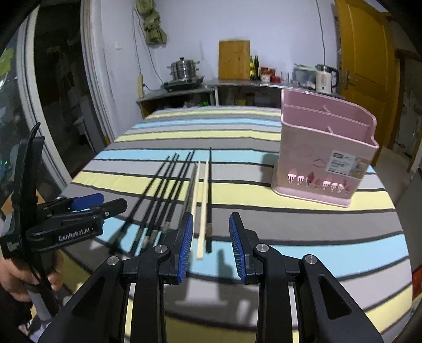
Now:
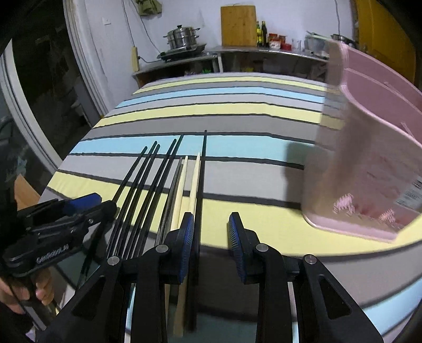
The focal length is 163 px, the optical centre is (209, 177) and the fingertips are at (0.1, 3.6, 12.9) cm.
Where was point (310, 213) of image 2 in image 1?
[276, 187]
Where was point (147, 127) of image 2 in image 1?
[166, 144]
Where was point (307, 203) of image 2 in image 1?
[274, 184]
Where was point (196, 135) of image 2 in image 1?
[204, 150]
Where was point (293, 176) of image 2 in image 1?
[267, 171]
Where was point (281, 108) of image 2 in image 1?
[262, 133]
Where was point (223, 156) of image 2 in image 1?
[223, 161]
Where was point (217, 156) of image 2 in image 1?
[219, 161]
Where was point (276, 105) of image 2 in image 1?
[259, 131]
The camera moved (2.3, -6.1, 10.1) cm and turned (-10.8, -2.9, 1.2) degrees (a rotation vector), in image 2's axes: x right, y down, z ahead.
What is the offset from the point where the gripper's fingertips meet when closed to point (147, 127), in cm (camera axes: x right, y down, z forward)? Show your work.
Same point in image 1: (166, 144)
Lens distortion: too large to triangulate
Depth ~ 27.2 cm
Right of the camera ~ -11.2 cm
Down from the camera ~ -9.0 cm
Offset = (right, down, depth) - fingertips = (-11.2, -9.0, 27.2) - (0.1, 3.6, 12.9) = (-11.3, -12.6, 14.3) cm
Between the fingers? no
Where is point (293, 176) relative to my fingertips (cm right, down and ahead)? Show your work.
Same point in image 1: (267, 171)
Lens distortion: small
Corrected for the turn = (267, 171) rotated by (10.8, 2.9, -1.2) degrees = (278, 138)
Shift in y = 138 - 176 = -38 px
Pixels from centre = 138 - 177 = -39 px
Depth = (focal length * move down - pixels from centre * move ahead) / shift = (163 * (-6.1) - (-39) * 10.1) / (-38) = (-994.3 - (-393.9)) / (-38) = -600.4 / (-38) = 15.8 cm
Right of the camera ~ 9.1 cm
Down from the camera ~ -0.1 cm
Offset = (right, down, depth) - fingertips = (9.1, -0.1, 15.8) - (0.1, 3.6, 12.9) = (9.0, -3.7, 2.9) cm
Between the fingers? no
